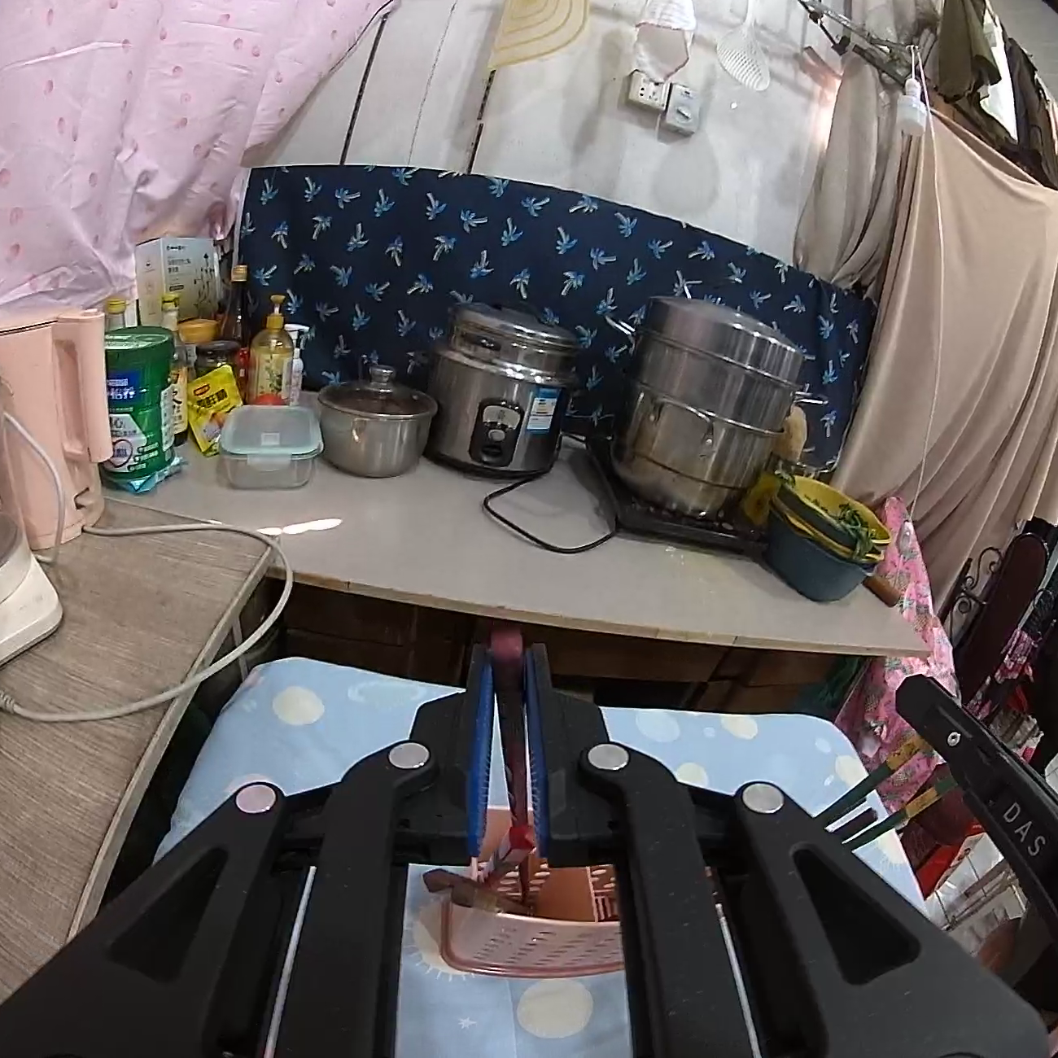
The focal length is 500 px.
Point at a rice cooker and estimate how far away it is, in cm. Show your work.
Location: (500, 391)
Edges: (479, 473), (517, 313)
Span in the image = √((517 - 479)² + (473 - 313)²) = 164 px
True span ≈ 26.1 cm
Distance = focal length × true span / span in the image = 500 × 26.1 / 164 = 79.6 cm
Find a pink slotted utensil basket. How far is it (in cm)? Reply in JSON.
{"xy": [532, 937], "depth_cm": 18.5}
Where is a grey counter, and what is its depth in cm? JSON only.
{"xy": [426, 538], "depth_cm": 62.7}
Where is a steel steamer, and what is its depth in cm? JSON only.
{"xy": [711, 408], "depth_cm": 66.6}
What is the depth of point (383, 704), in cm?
42.9
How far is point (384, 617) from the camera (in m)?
0.663
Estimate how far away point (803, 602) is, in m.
0.703
